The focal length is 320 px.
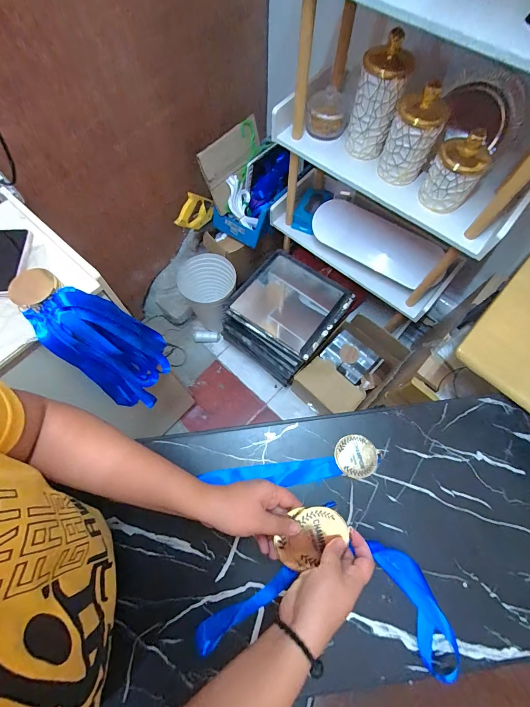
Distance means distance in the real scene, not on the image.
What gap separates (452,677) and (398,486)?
252 mm

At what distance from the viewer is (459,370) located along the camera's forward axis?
79.7 centimetres

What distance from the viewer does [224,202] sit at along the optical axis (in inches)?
46.97

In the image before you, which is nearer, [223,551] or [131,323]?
[223,551]

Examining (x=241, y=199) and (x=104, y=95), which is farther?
(x=241, y=199)

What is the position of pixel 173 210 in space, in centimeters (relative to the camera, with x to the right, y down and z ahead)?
(-34.9, -54.1, 121.3)

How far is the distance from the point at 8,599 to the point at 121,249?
1158 mm

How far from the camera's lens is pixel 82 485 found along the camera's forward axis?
1.158ft

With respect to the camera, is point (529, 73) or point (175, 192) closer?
point (529, 73)

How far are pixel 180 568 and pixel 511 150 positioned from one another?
3.635ft

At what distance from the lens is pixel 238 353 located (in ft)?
4.793

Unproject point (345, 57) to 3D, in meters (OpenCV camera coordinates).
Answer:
(0.225, -0.823, 0.888)

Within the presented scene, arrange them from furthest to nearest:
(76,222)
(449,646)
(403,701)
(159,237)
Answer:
(159,237) > (76,222) > (403,701) > (449,646)

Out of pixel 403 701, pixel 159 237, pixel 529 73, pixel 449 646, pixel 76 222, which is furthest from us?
pixel 159 237

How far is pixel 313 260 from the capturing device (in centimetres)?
124.1

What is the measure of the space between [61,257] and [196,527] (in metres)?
0.564

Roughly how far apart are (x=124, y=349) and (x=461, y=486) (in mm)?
703

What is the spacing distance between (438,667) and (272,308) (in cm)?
141.0

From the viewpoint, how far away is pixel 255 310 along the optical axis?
1.708 meters

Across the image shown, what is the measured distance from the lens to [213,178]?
3.649ft

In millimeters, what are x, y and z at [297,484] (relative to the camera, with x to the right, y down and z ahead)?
(57, 232, 563)

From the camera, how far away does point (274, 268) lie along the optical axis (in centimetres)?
129.1

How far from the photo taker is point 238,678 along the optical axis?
306 mm
